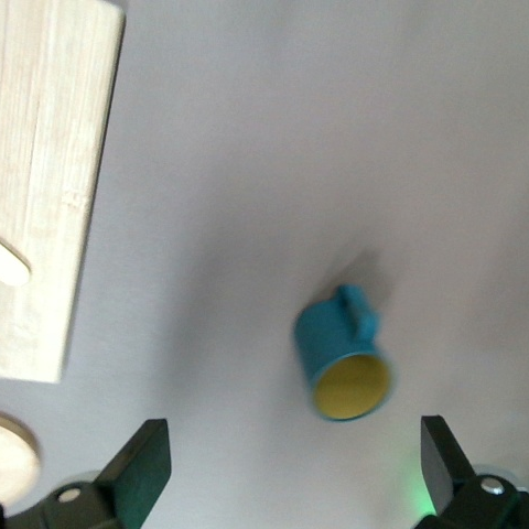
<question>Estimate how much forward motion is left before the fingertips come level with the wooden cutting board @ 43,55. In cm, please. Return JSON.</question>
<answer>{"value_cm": 14.6}</answer>
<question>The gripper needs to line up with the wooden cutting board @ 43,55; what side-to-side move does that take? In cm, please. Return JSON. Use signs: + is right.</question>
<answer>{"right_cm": -17.8}</answer>
